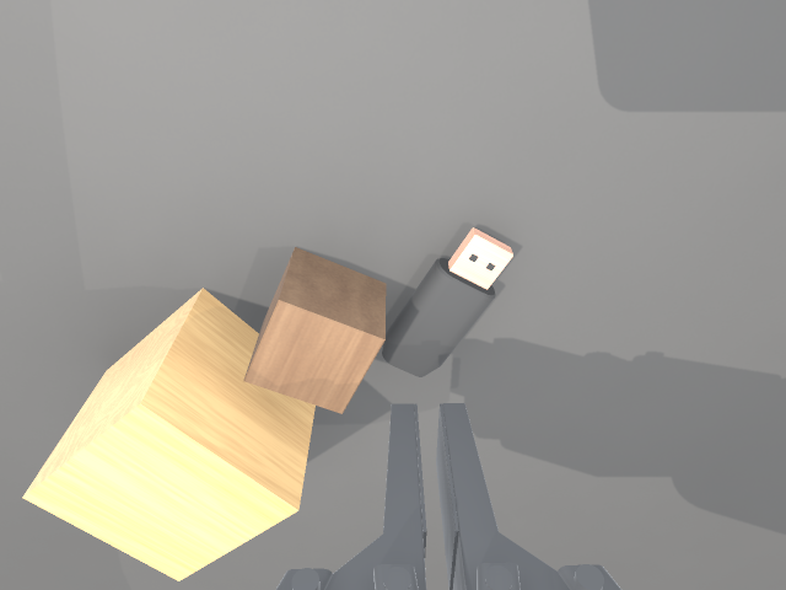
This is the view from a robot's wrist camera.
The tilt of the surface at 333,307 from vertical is 0 degrees.
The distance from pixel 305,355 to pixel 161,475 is 4 cm.
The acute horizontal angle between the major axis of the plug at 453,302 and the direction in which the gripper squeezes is 61 degrees.
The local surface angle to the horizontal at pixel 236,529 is 0 degrees.
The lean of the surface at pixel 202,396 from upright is 0 degrees.
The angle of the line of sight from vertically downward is 32 degrees.
